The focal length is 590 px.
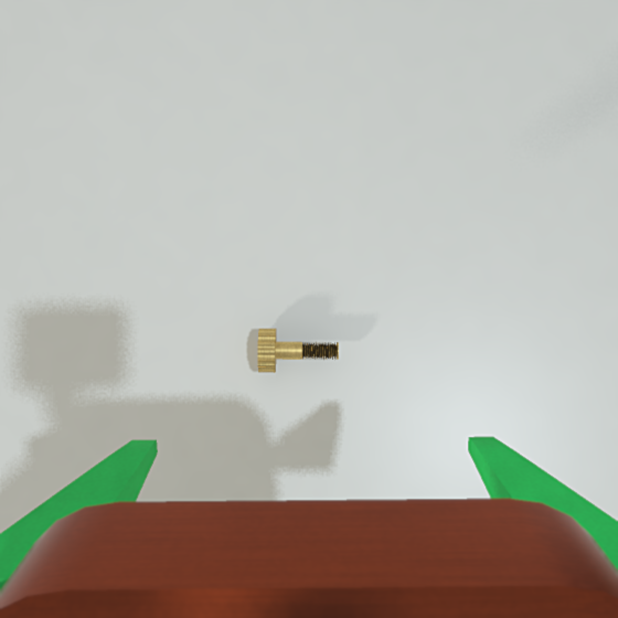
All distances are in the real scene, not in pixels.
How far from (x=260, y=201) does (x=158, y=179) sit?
4.9 cm

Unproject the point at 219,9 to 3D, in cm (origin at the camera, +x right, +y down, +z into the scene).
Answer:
(-4.4, -14.7, 29.0)

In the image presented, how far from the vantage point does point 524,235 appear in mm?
276

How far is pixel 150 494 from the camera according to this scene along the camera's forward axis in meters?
0.255

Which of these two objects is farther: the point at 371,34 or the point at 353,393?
the point at 371,34

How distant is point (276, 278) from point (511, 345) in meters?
0.111

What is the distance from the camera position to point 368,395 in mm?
263

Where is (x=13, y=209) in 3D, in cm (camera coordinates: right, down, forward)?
(-13.6, -4.6, 27.3)

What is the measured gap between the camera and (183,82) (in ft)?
0.932

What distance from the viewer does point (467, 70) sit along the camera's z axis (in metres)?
0.287

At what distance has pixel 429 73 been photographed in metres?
0.287

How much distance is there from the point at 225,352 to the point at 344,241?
75 mm

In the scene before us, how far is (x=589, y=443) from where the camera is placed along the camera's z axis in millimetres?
262

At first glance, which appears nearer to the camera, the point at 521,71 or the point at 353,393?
the point at 353,393

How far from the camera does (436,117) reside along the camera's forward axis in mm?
284

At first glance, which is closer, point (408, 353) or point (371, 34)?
point (408, 353)

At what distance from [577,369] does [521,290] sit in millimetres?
43
